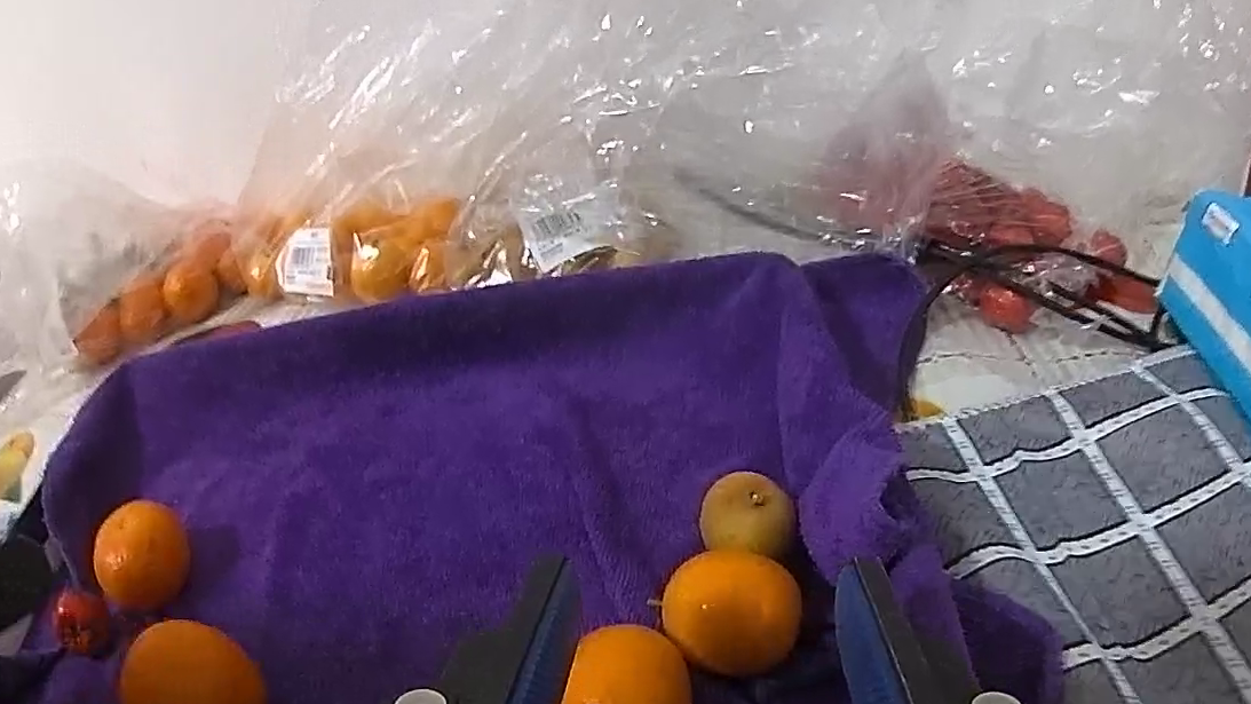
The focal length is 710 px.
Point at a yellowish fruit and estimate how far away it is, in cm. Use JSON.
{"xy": [747, 512], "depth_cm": 17.9}
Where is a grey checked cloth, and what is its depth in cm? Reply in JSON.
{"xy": [1211, 587], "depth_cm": 15.9}
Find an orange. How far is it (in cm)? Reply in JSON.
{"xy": [731, 611], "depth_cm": 15.3}
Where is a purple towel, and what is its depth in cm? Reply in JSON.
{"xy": [420, 441], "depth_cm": 25.0}
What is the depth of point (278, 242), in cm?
36.0
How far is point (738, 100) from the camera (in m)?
0.262
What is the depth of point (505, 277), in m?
0.316
